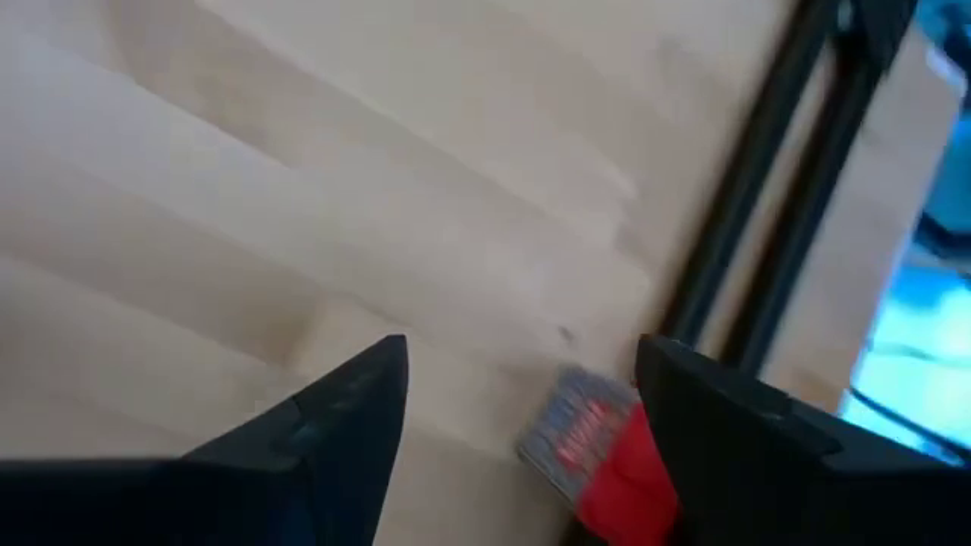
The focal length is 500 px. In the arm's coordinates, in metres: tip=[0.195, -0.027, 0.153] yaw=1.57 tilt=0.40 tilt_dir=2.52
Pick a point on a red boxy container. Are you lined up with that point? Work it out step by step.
Red boxy container: pixel (598, 454)
Spot straight below the gripper: (430, 294)
Error right in the picture ≈ 0.071 m
Error up in the picture ≈ -0.071 m
Picture right, in the arm's axes = (cos(yaw), sin(yaw)) = (cos(1.57), sin(1.57)) = (0.001, 1.000)
Picture up, in the arm's axes = (-sin(yaw), cos(yaw)) = (-1.000, 0.001)
Move = error right * picture right + error up * picture up = 0.071 * (0.001, 1.000) + (-0.071) * (-1.000, 0.001) = (0.071, 0.071) m
New position = tip + move = (0.195, -0.027) + (0.071, 0.071) = (0.266, 0.044) m
Length of the move = sqrt(0.071^2 + 0.071^2) = 0.100 m
Lined up (within 0.02 m)? 0.100 >= 0.02, so no
